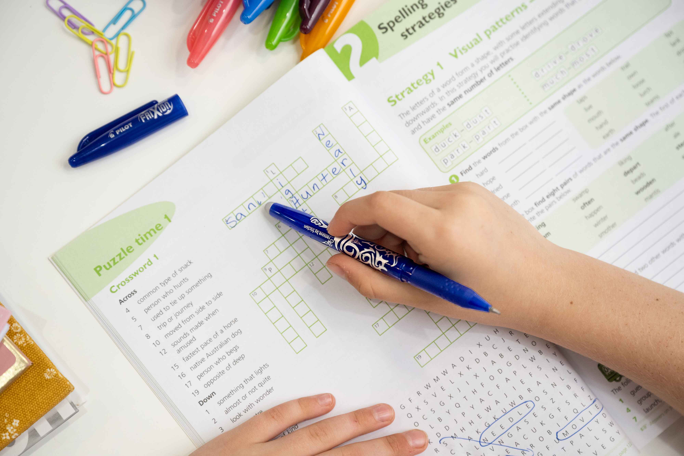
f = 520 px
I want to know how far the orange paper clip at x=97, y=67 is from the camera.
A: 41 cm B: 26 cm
B
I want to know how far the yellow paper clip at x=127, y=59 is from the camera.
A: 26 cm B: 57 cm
A
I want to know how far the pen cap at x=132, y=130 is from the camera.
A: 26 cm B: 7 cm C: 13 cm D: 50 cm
A
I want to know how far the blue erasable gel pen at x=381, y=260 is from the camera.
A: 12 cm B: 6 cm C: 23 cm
C
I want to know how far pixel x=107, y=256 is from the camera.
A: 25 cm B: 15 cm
A
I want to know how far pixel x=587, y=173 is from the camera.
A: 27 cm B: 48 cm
A
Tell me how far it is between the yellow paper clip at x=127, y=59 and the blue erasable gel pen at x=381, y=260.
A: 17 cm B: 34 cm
A
